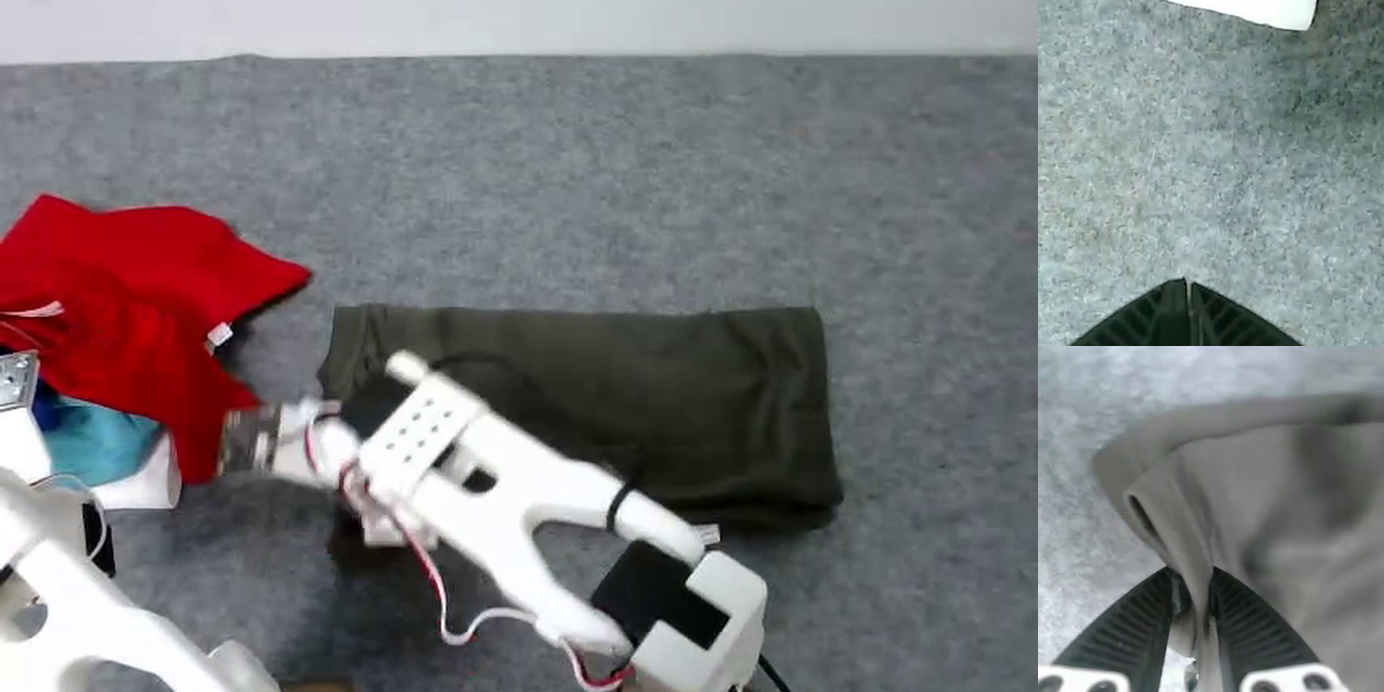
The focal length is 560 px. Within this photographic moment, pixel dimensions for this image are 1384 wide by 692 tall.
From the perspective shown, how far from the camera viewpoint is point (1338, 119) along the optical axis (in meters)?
0.176

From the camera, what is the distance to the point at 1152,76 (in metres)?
0.175

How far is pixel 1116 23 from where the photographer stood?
17.1 cm

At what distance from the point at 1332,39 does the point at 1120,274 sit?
0.105 meters

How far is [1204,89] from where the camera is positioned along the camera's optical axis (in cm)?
17.6

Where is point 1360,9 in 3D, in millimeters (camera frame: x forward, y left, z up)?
(167, -44, 48)

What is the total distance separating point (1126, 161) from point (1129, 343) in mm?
87

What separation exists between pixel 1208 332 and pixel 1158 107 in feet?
0.285

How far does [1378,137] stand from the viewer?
17.7 centimetres

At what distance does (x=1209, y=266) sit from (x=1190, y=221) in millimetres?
18

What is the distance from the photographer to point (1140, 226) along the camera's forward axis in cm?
19.0

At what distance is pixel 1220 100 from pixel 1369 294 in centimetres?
8.4

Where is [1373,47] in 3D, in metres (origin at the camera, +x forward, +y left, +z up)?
(0.170, -0.049, 0.037)

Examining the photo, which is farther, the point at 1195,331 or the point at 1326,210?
the point at 1326,210

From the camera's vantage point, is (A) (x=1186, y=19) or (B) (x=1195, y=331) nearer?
(B) (x=1195, y=331)

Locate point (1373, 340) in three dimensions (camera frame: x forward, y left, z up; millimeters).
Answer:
(195, -58, -59)

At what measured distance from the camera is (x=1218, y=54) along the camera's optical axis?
0.565ft

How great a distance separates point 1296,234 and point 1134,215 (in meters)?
0.055

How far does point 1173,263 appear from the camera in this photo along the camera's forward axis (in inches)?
7.62

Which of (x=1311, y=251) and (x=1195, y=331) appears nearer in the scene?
(x=1195, y=331)

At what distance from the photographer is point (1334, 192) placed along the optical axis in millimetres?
182
